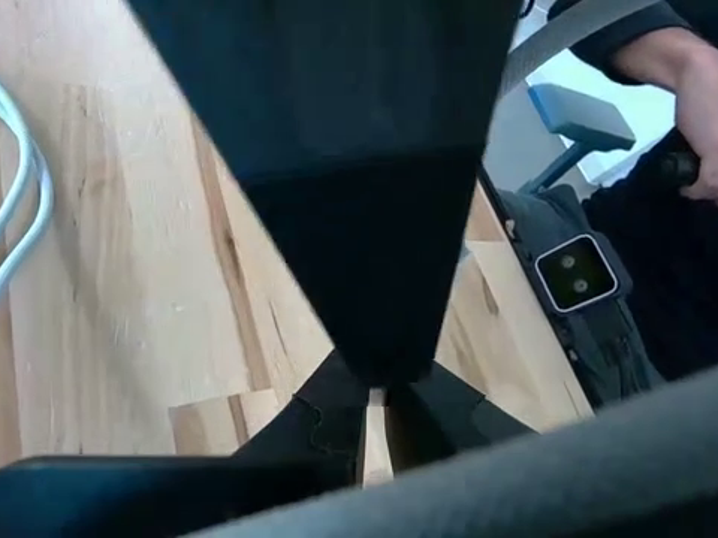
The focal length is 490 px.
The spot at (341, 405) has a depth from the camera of 7cm.
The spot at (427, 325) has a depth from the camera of 7cm.
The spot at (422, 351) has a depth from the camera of 7cm.
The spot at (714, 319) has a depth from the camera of 64cm.
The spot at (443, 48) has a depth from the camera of 5cm.
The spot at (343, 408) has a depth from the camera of 7cm.
